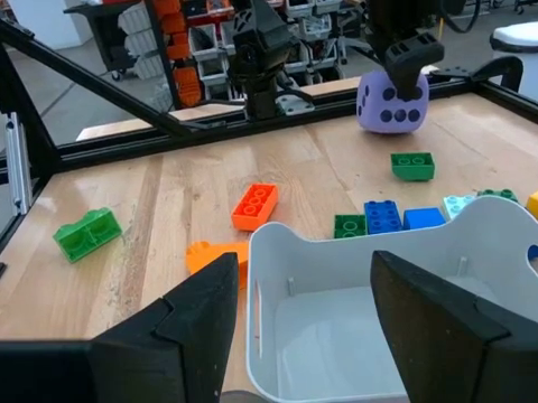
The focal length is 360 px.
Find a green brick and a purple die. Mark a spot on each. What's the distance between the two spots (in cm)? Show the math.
Green brick: pixel (81, 236), depth ≈ 39.4 cm
Purple die: pixel (387, 115), depth ≈ 48.0 cm
Offset across the image ≈ 39.3 cm
Depth offset = 48.0 − 39.4 = 8.6 cm
Straight-line distance = √(offset across the image² + depth offset²) = √(39.3² + 8.6²) = 40.2 cm
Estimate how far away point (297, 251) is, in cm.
28.8
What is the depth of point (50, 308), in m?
0.344
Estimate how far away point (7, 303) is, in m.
0.357
